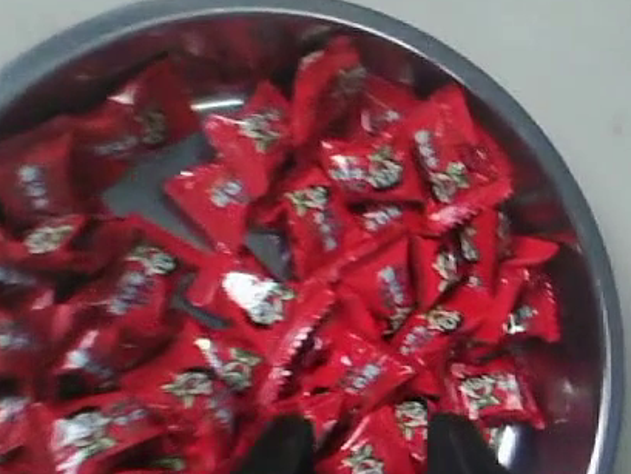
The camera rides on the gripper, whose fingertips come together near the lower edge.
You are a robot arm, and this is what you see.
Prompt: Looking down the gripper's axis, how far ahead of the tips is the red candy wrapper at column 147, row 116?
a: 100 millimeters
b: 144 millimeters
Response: b

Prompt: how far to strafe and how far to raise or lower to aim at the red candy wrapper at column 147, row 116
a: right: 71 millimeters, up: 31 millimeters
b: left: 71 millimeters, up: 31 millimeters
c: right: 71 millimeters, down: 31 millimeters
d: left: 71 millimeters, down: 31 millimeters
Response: b

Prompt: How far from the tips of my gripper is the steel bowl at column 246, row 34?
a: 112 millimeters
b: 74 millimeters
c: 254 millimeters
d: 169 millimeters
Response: d

